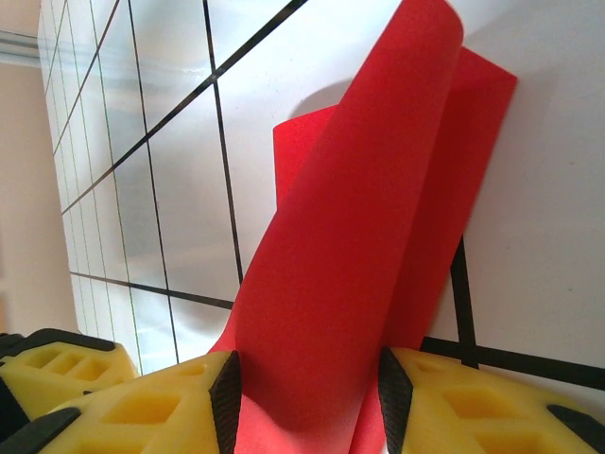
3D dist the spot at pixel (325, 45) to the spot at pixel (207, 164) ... 0.087 meters
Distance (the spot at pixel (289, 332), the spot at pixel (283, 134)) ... 0.065 meters
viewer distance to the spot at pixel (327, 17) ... 0.104 meters
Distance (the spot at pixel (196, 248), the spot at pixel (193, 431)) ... 0.142 meters
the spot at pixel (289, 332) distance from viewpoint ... 0.090 meters
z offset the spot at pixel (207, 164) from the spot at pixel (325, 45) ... 0.067 meters
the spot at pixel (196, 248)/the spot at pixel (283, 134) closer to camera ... the spot at pixel (283, 134)
